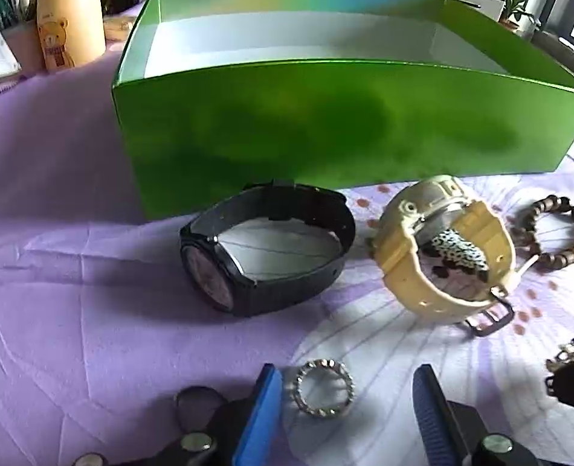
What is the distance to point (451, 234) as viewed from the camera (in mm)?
177

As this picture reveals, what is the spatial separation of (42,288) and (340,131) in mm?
154

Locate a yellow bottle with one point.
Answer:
(65, 11)

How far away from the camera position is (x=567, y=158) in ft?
0.81

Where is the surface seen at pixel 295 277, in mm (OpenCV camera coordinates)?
(3, 16, 131)

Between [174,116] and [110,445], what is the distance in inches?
4.81

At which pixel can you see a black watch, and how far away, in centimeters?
(267, 252), 16.2 centimeters

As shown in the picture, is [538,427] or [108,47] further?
[108,47]

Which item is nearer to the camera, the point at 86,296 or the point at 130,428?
the point at 130,428

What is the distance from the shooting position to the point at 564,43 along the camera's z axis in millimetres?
1966

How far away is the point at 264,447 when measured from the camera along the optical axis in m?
0.09

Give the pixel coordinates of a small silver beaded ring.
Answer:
(325, 388)

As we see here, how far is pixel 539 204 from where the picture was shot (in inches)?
7.50

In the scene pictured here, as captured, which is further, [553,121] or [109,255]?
[553,121]

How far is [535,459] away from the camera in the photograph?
0.06 meters

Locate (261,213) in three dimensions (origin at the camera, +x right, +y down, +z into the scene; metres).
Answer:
(-0.012, -0.009, 0.172)

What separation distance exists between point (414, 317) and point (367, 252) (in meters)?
0.04

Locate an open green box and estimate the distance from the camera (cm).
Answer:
[346, 119], 15.6 cm

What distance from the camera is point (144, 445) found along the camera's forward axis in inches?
4.22

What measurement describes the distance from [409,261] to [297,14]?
270 millimetres

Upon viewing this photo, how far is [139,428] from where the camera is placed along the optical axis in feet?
0.36
